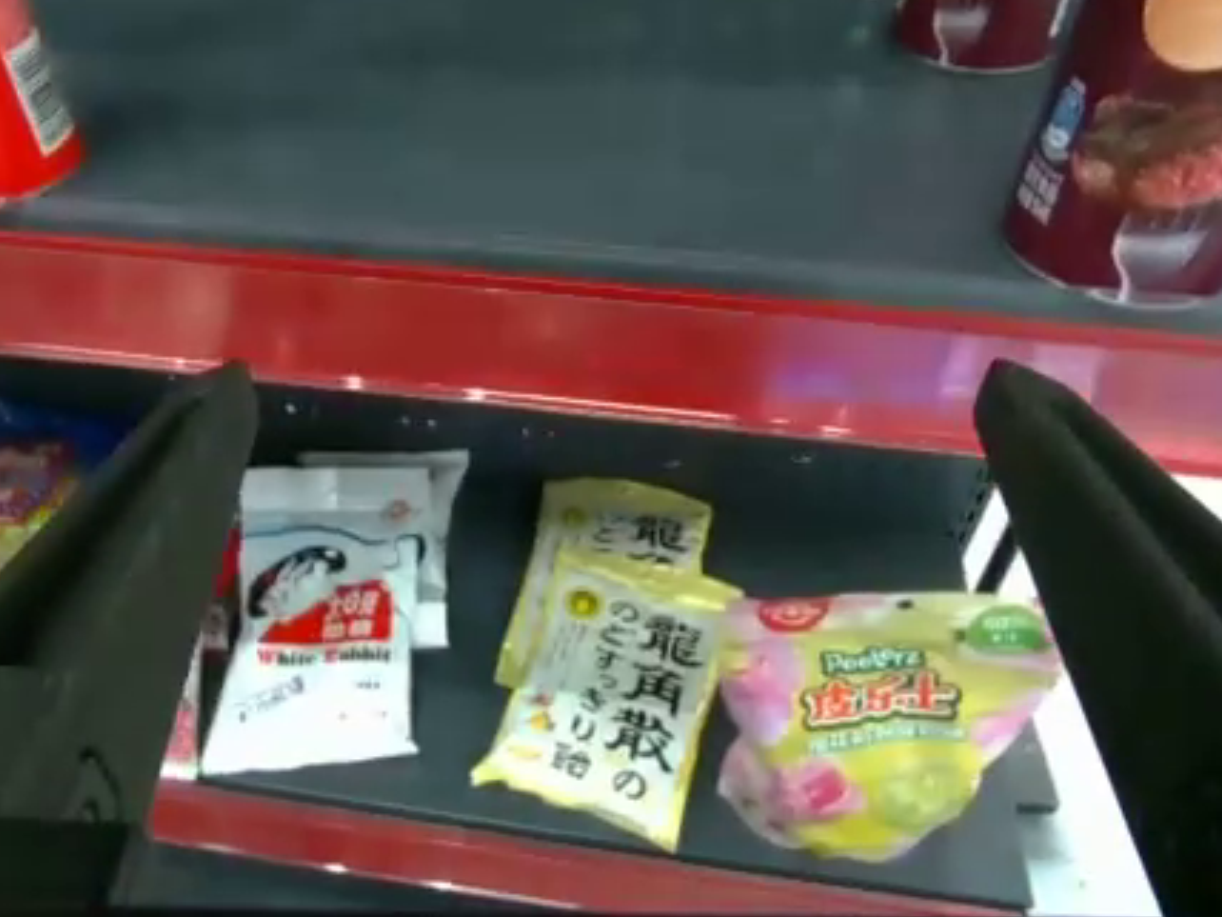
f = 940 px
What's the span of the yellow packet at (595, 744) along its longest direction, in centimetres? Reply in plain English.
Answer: Somewhere around 17.8 cm.
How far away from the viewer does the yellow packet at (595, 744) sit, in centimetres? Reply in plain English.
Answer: Depth: 59.8 cm.
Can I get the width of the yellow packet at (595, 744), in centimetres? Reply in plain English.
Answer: Around 11.9 cm, I'd say.
